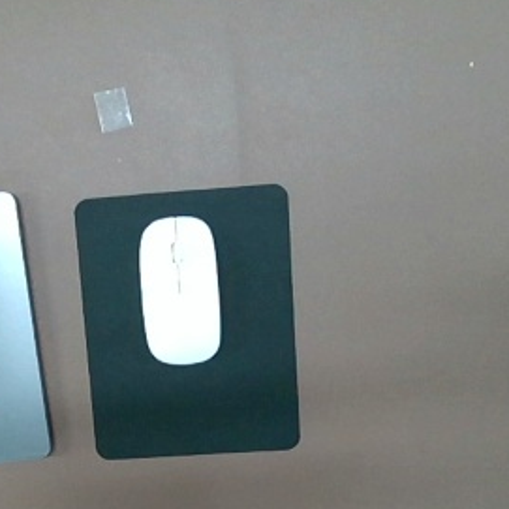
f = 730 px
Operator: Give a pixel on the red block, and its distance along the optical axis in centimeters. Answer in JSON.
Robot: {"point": null, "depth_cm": null}
